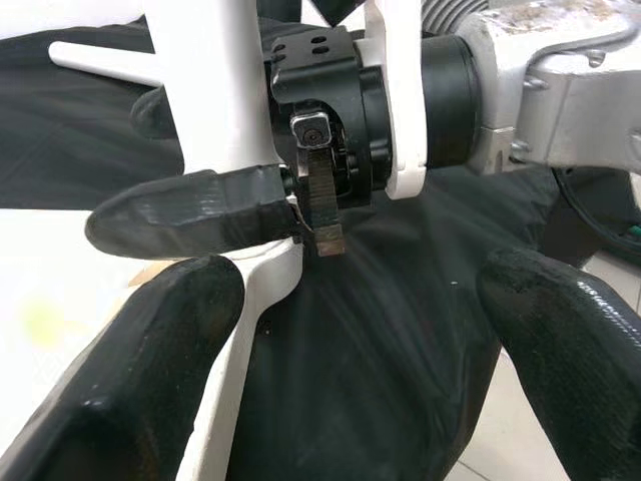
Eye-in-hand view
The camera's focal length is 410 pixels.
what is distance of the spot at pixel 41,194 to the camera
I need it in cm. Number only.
26.3
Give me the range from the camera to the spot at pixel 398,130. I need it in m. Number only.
0.122
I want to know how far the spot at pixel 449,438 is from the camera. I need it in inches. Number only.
6.6
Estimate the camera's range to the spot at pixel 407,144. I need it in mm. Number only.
124
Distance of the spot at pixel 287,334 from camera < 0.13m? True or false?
False
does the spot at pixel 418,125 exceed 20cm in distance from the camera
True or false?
False
